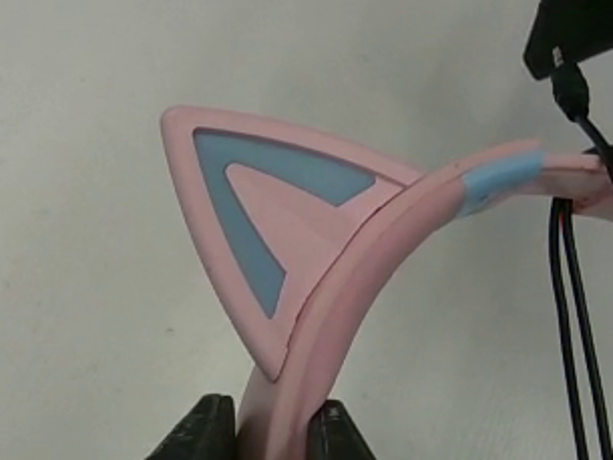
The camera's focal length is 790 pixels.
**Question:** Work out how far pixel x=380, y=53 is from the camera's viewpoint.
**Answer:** Looks like 49.1 centimetres.

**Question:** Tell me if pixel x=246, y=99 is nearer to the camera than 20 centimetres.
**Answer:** no

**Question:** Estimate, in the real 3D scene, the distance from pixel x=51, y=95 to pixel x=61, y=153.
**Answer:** approx 4.0 centimetres

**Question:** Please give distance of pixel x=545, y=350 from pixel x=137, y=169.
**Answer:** 23.7 centimetres or so.

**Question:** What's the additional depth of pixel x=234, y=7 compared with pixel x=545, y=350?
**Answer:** It's 9.4 centimetres farther away.

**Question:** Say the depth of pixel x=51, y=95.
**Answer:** Maybe 45.1 centimetres.

